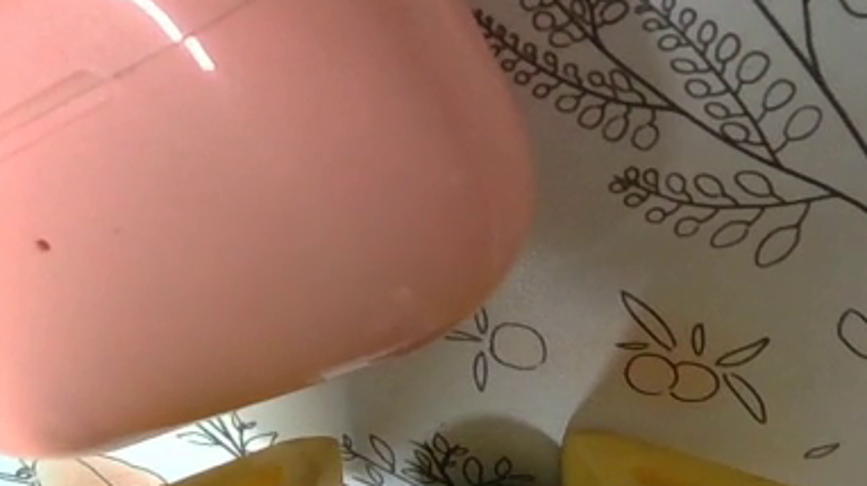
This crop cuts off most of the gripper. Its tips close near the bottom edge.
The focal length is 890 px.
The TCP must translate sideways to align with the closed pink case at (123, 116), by 2 cm to the left.
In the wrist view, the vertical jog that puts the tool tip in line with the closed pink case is 5 cm up.
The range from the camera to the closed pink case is 5 cm.
